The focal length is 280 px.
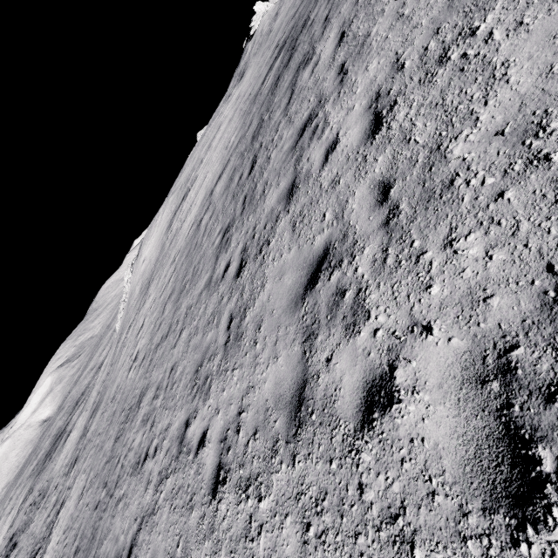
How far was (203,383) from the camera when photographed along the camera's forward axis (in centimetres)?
622

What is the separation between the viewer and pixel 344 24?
6.62 metres

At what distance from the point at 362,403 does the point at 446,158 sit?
256cm

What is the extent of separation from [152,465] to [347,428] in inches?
274

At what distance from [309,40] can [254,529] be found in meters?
12.4

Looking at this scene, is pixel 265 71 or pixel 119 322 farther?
pixel 119 322

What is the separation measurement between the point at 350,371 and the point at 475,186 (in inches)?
81.5

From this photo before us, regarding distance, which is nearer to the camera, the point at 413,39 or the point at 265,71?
the point at 413,39

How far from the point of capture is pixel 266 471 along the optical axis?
11.3 feet

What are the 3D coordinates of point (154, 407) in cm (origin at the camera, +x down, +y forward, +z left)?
(414, 899, 400)

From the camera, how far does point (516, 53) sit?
8.38 ft

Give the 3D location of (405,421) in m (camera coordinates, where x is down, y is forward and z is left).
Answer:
(1.15, 2.25, -1.02)

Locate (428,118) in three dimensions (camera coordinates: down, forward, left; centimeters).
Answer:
(-185, 321, -172)

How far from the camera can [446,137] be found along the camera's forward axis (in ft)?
9.49

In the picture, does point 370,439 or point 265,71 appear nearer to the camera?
point 370,439

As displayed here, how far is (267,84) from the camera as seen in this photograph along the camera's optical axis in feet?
42.3

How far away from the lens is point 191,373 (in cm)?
715

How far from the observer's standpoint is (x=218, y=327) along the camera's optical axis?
6656 millimetres

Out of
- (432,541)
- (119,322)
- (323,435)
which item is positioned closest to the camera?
(432,541)

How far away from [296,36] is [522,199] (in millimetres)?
12825

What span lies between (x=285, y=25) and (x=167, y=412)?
22.0 m

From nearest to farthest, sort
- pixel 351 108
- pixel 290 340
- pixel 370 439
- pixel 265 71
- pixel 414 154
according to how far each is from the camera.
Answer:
pixel 370 439 < pixel 414 154 < pixel 290 340 < pixel 351 108 < pixel 265 71

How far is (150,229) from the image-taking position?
111 feet
